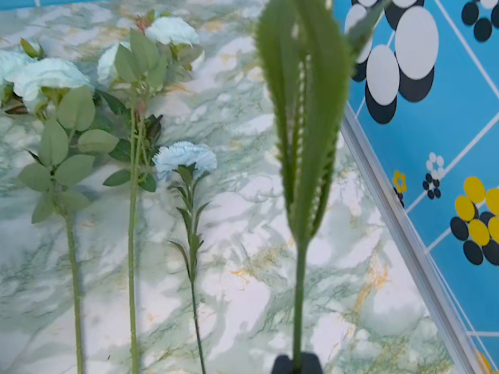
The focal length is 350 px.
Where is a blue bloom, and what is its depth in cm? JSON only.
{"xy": [175, 155], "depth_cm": 40.1}
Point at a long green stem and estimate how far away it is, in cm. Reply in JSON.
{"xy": [136, 120], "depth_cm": 45.1}
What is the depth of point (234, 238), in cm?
42.2
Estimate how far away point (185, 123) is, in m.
0.488
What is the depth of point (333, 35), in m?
0.072
